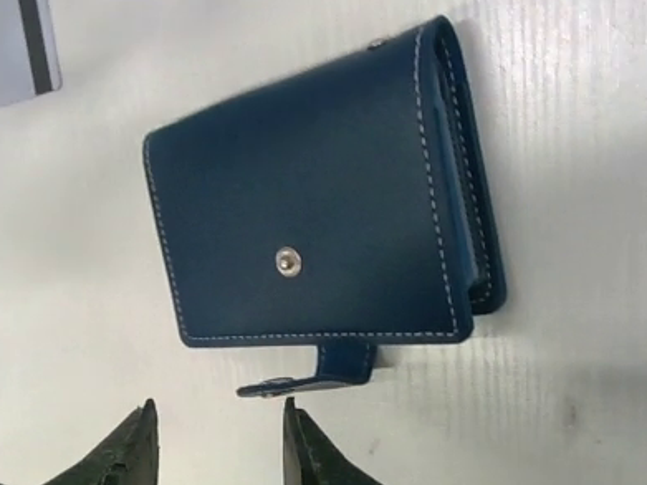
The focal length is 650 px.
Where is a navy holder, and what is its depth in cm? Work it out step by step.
Position in the image: (325, 207)
Endpoints: (295, 76), (361, 382)
Apparent size = √((361 − 295)² + (382 − 76)²) = 313 px
Actual size ≈ 8.9 cm
Distance from the camera = focal length × actual size / apparent size = 650 × 8.9 / 313 = 18.5 cm
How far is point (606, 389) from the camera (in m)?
0.158
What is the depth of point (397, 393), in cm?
19.7
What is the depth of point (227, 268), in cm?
19.7
